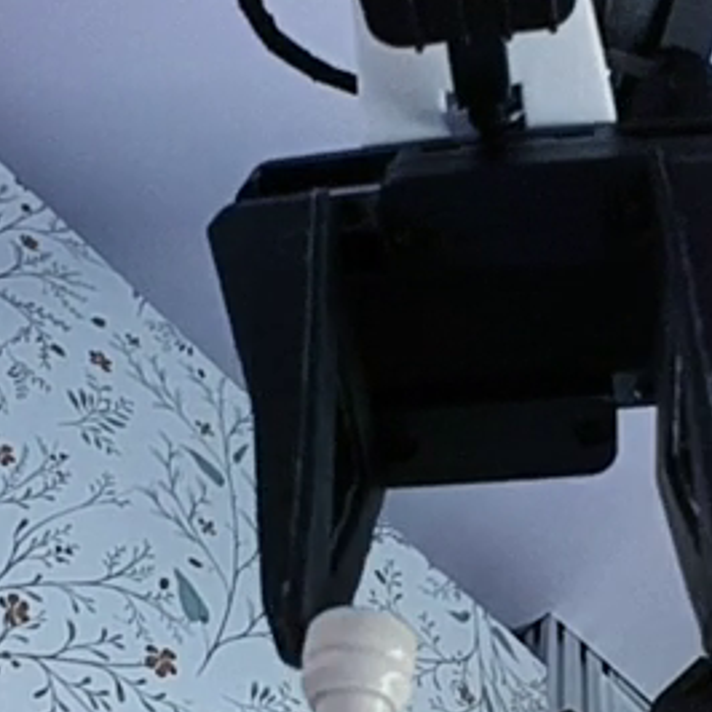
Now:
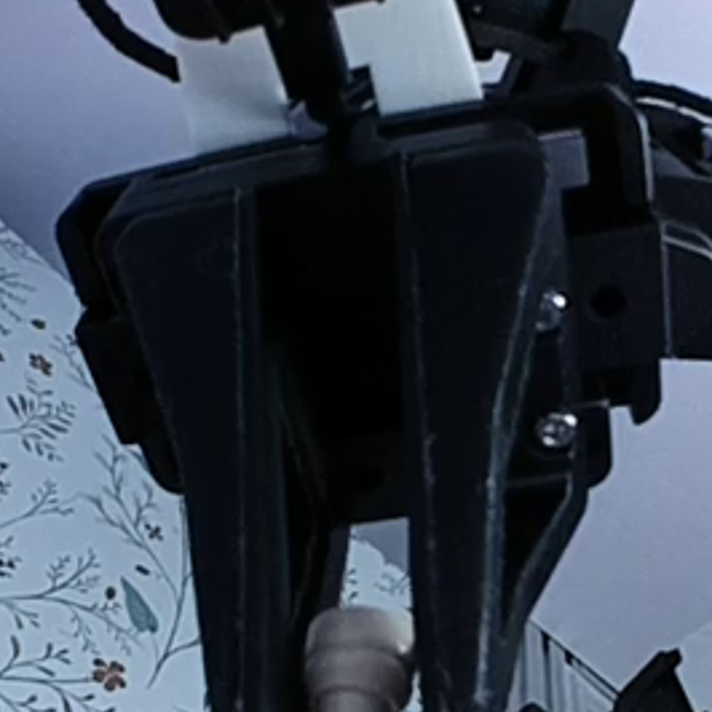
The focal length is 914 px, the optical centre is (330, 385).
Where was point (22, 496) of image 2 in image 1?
[81, 486]
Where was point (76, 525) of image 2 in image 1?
[132, 517]
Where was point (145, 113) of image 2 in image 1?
[207, 121]
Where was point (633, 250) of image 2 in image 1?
moved
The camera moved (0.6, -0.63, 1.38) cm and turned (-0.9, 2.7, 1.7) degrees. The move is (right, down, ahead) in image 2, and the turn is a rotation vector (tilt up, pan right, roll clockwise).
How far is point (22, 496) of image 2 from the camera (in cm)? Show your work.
In image 1: (81, 486)
Lens distortion: too large to triangulate
Depth ~ 43.3 cm
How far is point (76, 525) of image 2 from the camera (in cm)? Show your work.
In image 1: (132, 517)
Lens distortion: too large to triangulate
Depth ~ 44.5 cm
